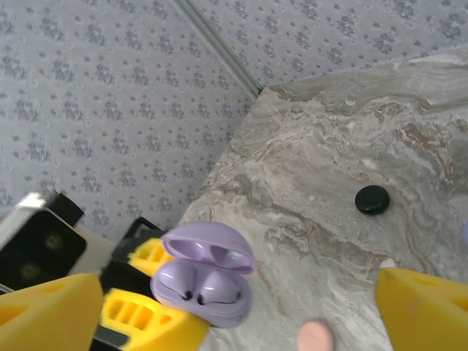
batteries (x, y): Not found.
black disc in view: Yes.
